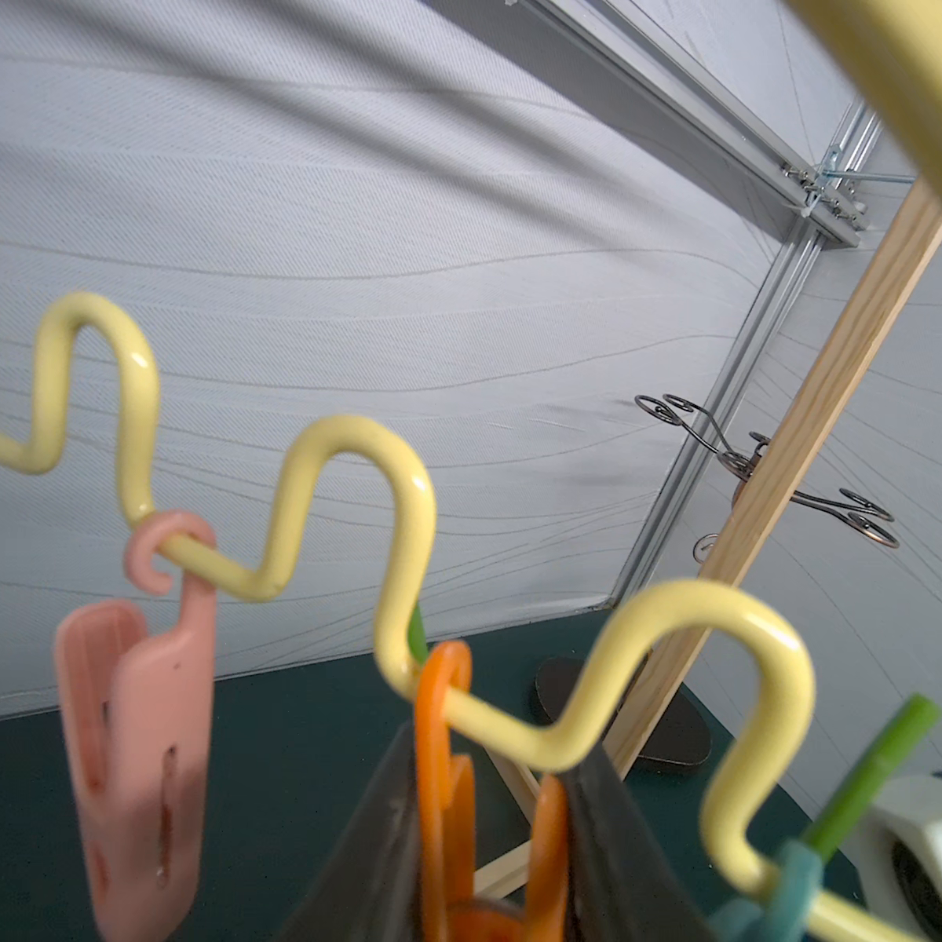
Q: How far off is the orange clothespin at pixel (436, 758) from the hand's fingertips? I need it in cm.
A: ~2.1 centimetres
